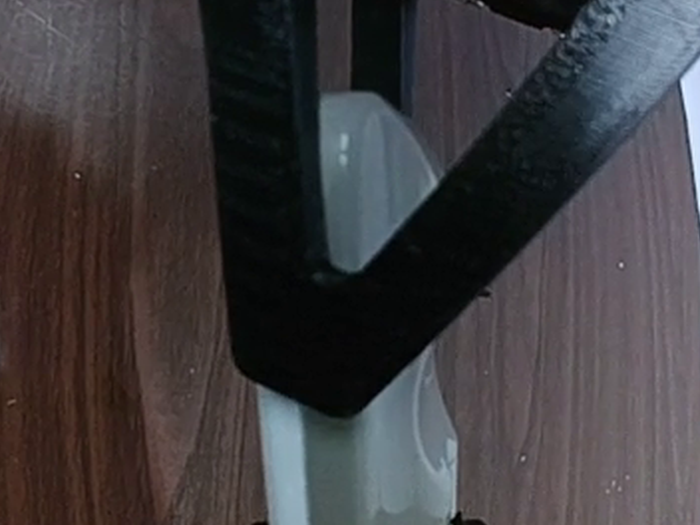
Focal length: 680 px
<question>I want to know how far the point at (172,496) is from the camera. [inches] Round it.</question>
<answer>9 in</answer>
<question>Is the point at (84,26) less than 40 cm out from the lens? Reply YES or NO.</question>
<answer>YES</answer>
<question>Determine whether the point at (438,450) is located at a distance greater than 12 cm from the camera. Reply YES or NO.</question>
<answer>NO</answer>
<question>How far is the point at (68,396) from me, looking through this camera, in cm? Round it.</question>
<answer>21 cm</answer>
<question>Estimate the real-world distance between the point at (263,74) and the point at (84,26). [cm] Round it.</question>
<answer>20 cm</answer>
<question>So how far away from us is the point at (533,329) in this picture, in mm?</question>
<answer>353 mm</answer>
